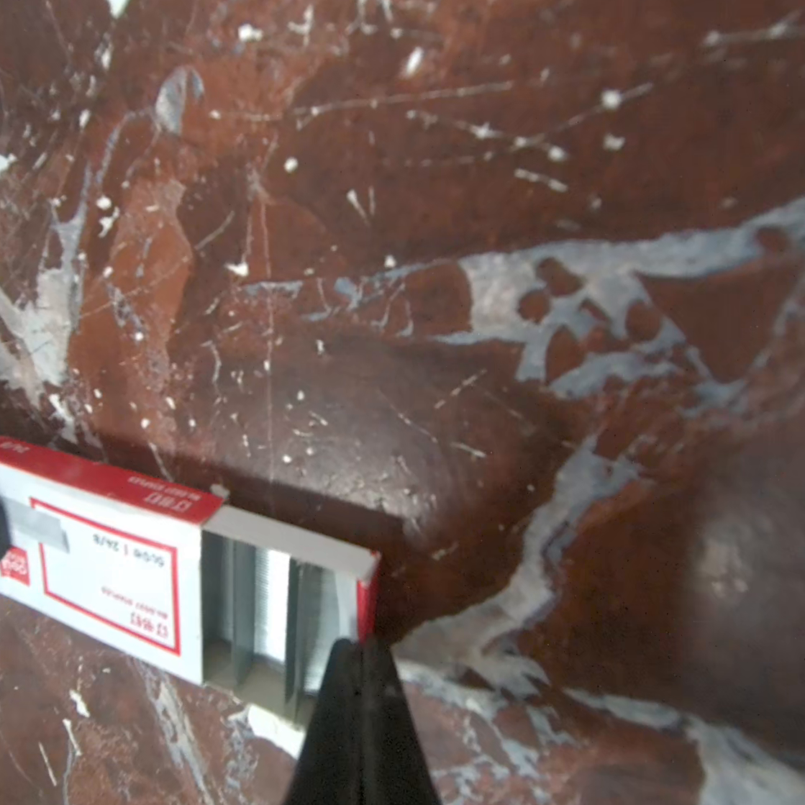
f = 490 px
- how far till the fingertips are even with the tray at x=301, y=543
Use cm.
- 1.0 cm
- Would the hand remain short of the staple box at x=121, y=575 following a 3 cm forward move along its axis?
A: No B: Yes
- A
- As viewed from the wrist camera, by how much is the staple box at x=121, y=575 above or below the gripper's line in cm?
- 0.2 cm up
- Is the staple box at x=121, y=575 on the gripper's right or left side?
A: right B: left
- B
- Looking at the image, how far left or right of the fingertips is the tray at x=301, y=543 in cm?
- 0.9 cm to the left
- Wrist camera view: which way, up or down, to aim the gripper at the tray at x=301, y=543?
A: up B: down
- A
